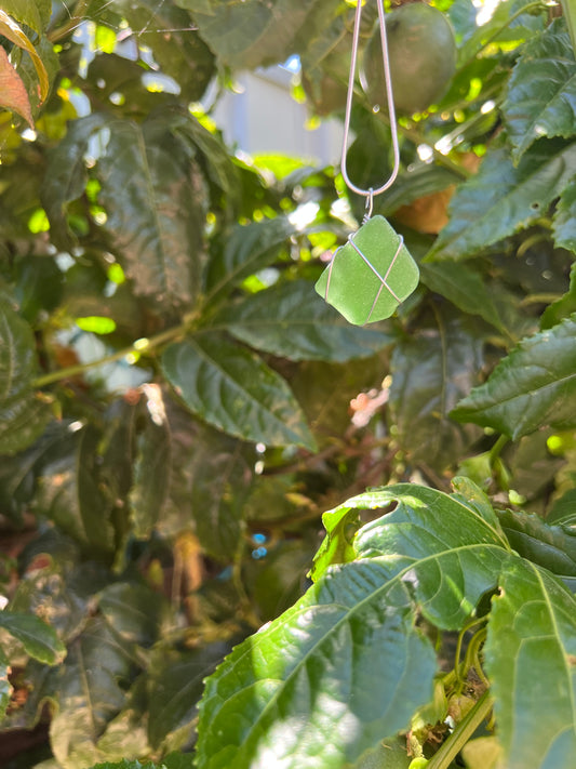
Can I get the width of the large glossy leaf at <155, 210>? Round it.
2 inches.

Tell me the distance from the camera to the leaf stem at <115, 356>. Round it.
21 inches.

